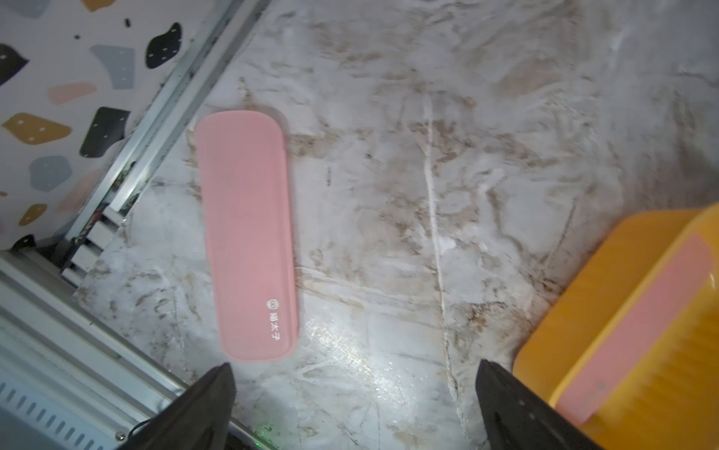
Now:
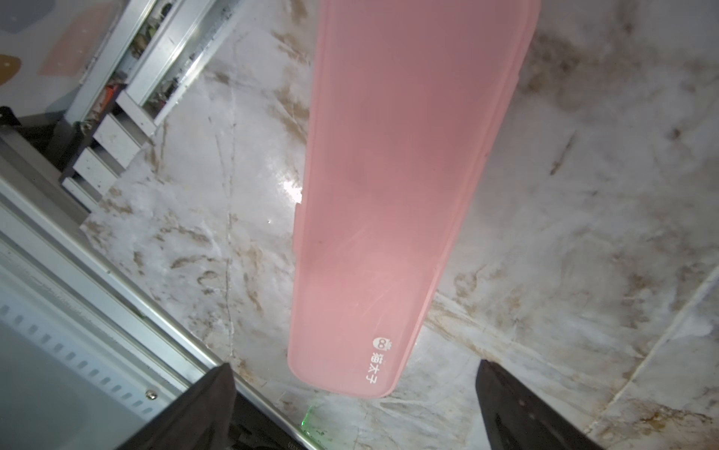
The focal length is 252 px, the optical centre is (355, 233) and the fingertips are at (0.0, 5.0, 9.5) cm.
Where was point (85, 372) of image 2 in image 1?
[62, 434]
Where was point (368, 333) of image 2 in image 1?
[263, 300]
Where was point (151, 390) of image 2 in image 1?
[120, 431]
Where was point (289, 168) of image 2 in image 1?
[201, 218]
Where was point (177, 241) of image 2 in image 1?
[140, 284]
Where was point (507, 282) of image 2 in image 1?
[338, 248]
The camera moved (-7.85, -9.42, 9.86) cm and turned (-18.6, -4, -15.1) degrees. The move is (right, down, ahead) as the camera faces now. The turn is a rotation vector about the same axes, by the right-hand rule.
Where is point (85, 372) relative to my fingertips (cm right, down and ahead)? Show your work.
Match in image 1: (62, 434)
Lens distortion: small
Without the rotation = (62, 434) rotated by (18.6, 4, 15.1) degrees = (109, 256)
Disparity in y = 256 - 372 = -116 px
Pixels from centre = 256 - 233 = 23 px
Depth = (focal length × move down - pixels from centre × move ahead) / disparity = (252 × (-9.42) - 23 × 9.86) / (-116) = (-2373.84 - 226.78) / (-116) = -2600.62 / (-116) = 22.4 cm
Right of the camera ≈ -24.1 cm
Down from the camera ≈ 11.5 cm
Offset = (right, down, depth) - fingertips = (-24.1, 11.5, 22.4) - (0.0, 5.0, 9.5) = (-24.1, 6.5, 12.9) cm
Between the fingers? no
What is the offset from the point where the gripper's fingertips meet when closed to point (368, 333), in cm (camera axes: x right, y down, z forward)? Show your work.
Match in image 1: (263, 300)
Lens distortion: small
Without the rotation = (263, 300) rotated by (18.6, 4, 15.1) degrees = (281, 194)
Disparity in y = 194 - 333 = -139 px
Pixels from centre = 194 - 233 = -39 px
Depth = (focal length × move down - pixels from centre × move ahead) / disparity = (252 × (-9.42) - (-39) × 9.86) / (-139) = (-2373.84 - (-384.54)) / (-139) = -1989.3 / (-139) = 14.3 cm
Right of the camera ≈ 0.7 cm
Down from the camera ≈ 5.3 cm
Offset = (right, down, depth) - fingertips = (0.7, 5.3, 14.3) - (0.0, 5.0, 9.5) = (0.7, 0.3, 4.8) cm
Between the fingers? no
